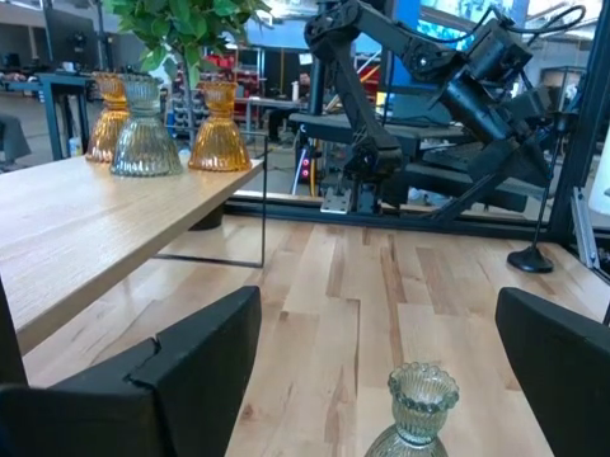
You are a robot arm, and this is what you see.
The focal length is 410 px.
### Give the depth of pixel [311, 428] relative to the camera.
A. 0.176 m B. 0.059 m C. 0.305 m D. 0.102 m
C.

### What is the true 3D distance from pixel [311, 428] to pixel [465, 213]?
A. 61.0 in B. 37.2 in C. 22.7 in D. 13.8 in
C.

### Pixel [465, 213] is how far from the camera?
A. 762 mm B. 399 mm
A.

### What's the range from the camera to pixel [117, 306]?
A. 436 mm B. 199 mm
A.

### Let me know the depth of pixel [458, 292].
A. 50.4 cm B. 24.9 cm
A.

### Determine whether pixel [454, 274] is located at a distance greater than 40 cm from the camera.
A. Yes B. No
A.

